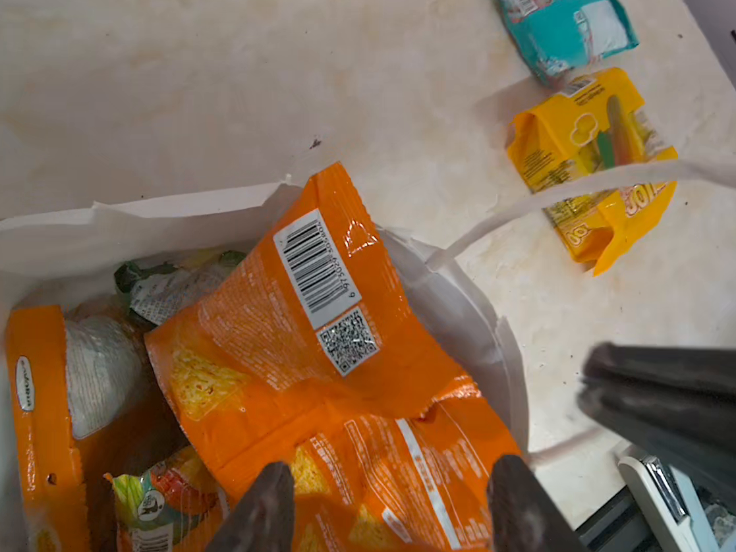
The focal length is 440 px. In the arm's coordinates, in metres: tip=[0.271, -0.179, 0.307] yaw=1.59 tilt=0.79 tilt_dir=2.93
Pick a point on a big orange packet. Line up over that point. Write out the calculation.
Big orange packet: pixel (298, 352)
Where the gripper would land: (340, 444)
Offset right in the image ≈ -0.018 m
Offset up in the image ≈ 0.029 m
Image right, in the arm's axes = (cos(yaw), sin(yaw)) = (cos(1.59), sin(1.59)) = (-0.019, 1.000)
Image up, in the arm's axes = (-sin(yaw), cos(yaw)) = (-1.000, -0.019)
Move = offset right × image right + offset up × image up = -0.018 × (-0.019, 1.000) + 0.029 × (-1.000, -0.019) = (-0.029, -0.019) m
Target = tip + move = (0.271, -0.179) + (-0.029, -0.019) = (0.242, -0.198) m
Distance to move = √((-0.029)² + (-0.019)²) = 0.035 m
Lined up to begin with (within 0.02 m)? 0.035 ≥ 0.02, so no
